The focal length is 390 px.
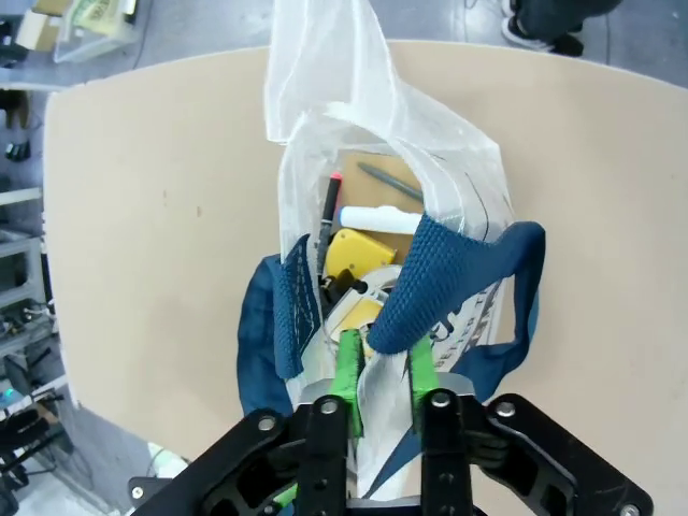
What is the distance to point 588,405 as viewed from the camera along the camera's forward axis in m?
0.341

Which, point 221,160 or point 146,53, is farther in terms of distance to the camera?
point 146,53

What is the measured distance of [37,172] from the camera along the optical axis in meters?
1.661

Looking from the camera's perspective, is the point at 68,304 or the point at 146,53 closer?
the point at 68,304

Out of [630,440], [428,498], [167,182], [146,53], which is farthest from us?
[146,53]

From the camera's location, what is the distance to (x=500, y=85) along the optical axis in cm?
32.4

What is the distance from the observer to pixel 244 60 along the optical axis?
40.7 centimetres

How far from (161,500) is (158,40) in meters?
1.771

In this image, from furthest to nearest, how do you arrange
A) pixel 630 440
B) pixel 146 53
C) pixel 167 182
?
pixel 146 53, pixel 167 182, pixel 630 440

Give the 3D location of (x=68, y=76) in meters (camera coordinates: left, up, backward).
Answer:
(1.430, 1.018, -1.543)

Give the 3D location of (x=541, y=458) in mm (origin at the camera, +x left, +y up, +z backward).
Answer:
(-49, -45, -77)

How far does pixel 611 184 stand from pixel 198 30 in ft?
4.984

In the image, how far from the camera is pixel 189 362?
50.5 cm

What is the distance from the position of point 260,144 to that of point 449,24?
0.951 m

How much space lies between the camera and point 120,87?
47.4 centimetres

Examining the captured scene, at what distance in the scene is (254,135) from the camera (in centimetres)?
41.9

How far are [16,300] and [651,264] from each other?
8.157 feet

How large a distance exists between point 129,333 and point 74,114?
0.378 m

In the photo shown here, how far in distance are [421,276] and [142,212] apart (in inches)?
18.88

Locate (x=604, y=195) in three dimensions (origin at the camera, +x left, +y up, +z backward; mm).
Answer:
(-253, 70, -308)

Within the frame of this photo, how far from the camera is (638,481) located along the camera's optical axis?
1.073 ft

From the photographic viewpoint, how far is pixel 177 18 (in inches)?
50.79
